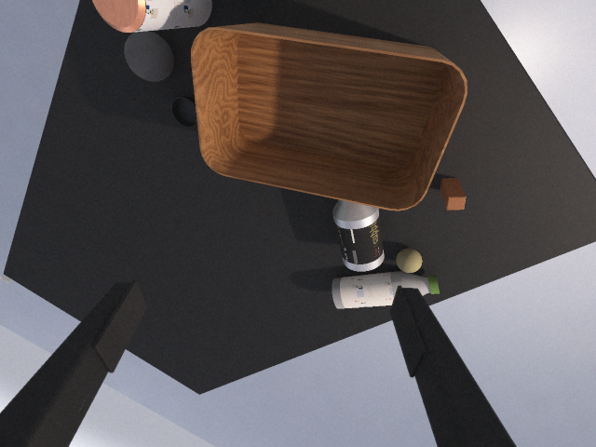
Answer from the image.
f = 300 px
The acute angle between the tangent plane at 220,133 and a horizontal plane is 90°.
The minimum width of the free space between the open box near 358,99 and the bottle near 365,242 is 1.4cm.
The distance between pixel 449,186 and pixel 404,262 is 13.7cm.
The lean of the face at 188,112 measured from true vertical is 90°.
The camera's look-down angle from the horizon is 52°.
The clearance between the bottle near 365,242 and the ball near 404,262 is 2.4cm.
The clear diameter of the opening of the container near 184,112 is 4.0cm.
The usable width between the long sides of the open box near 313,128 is 14.6cm.
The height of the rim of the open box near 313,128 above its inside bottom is 11.2cm.
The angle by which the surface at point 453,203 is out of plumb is 90°.
